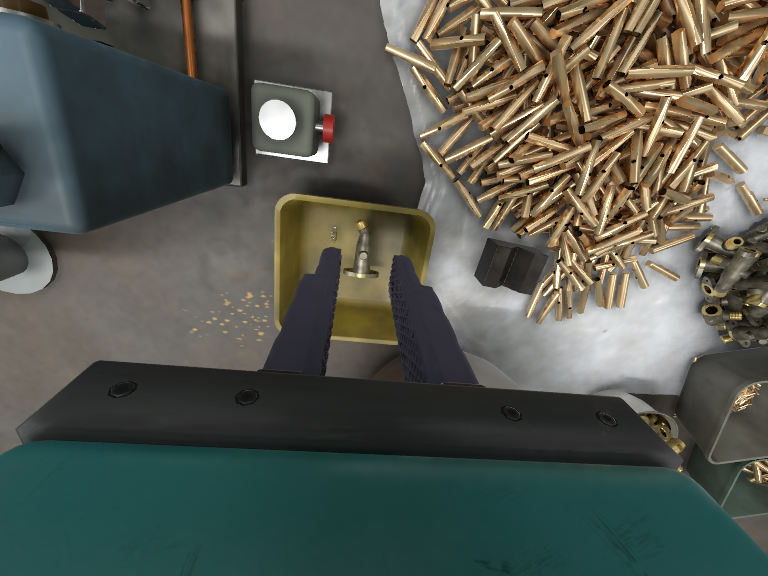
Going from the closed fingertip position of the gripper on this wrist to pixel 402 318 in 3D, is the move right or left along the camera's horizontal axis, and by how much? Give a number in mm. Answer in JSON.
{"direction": "right", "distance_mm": 20}

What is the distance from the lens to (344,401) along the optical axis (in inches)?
2.81

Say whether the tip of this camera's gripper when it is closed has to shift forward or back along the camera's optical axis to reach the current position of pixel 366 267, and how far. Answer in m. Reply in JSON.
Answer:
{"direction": "forward", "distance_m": 0.063}

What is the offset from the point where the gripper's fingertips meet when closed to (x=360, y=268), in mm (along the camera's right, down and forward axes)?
(-8, -4, 62)

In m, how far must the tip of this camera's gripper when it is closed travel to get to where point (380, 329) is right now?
0.09

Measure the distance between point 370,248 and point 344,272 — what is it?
3.0 cm

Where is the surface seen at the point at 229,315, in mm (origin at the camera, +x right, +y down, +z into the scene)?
(-147, 26, 312)

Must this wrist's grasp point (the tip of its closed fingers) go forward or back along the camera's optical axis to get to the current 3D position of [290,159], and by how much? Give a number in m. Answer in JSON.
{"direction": "forward", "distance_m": 0.051}

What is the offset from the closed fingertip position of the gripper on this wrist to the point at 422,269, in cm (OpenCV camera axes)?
(4.1, -0.2, 4.3)

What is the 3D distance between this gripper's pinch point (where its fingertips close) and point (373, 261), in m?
0.09

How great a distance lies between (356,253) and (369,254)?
0.01 metres

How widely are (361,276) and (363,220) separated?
0.05m

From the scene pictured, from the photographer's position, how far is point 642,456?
0.07 metres

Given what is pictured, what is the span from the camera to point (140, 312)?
0.30 metres

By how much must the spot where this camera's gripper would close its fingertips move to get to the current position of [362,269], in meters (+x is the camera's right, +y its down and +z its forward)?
(-0.006, -0.003, 0.062)

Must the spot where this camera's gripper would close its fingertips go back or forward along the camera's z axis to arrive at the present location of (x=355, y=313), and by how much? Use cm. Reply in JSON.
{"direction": "forward", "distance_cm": 9.2}

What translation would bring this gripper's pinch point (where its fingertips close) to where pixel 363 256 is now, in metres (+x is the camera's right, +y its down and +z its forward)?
(-0.005, -0.013, 0.055)

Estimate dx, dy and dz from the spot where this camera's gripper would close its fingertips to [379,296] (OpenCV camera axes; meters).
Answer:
(0.007, 0.020, 0.103)

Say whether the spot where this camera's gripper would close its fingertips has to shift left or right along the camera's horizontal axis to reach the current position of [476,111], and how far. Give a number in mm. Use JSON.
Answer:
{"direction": "right", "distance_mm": 78}

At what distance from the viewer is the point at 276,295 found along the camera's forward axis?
252 millimetres
